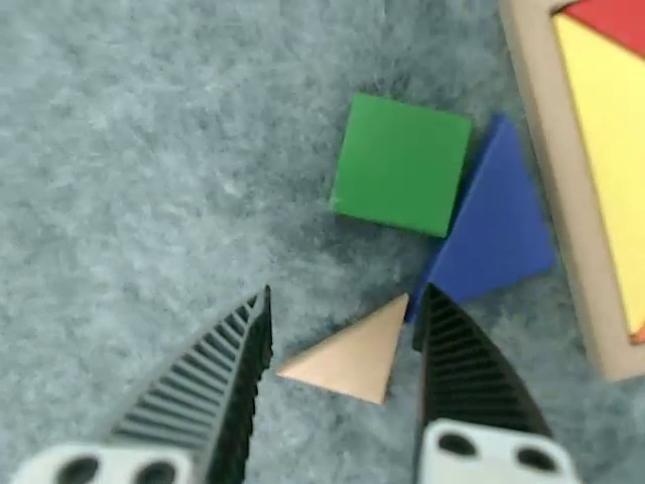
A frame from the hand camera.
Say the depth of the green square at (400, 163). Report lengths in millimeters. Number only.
131

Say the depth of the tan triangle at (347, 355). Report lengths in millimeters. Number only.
139

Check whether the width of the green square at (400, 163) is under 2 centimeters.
nope

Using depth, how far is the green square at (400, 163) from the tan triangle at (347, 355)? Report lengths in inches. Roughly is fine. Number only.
2

